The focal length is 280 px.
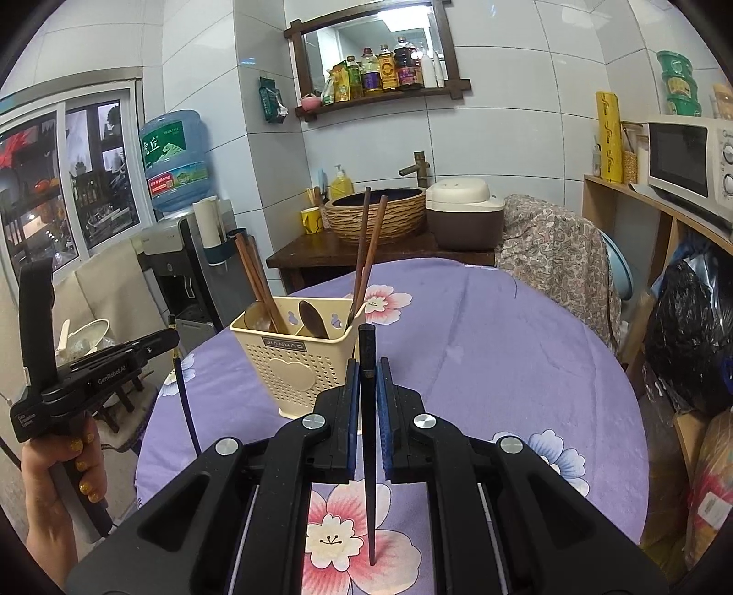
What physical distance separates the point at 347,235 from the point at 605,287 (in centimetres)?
87.6

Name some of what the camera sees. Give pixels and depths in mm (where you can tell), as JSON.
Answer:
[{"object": "plain black chopstick", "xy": [367, 439]}, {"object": "cream perforated utensil holder", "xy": [298, 361], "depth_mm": 271}]

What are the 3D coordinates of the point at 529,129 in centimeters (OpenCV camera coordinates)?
(67.2, -68.6, 87.0)

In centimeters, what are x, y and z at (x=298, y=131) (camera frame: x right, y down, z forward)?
(-32.1, -76.6, 113.0)

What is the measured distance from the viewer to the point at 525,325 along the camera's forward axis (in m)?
0.430

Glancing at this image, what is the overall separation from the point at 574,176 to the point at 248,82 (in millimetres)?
1381

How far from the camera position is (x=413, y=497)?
0.758ft

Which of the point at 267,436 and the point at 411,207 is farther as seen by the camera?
the point at 411,207

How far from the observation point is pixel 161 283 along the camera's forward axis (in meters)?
0.954

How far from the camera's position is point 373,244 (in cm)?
27.1

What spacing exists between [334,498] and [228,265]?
3.230 ft

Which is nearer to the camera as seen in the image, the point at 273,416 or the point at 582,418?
the point at 582,418

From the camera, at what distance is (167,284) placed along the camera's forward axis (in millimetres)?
963

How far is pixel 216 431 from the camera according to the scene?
1.086ft

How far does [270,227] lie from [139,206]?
0.652m

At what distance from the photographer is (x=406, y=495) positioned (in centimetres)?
23.4

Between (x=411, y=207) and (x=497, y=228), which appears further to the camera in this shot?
(x=411, y=207)

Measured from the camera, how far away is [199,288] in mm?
896
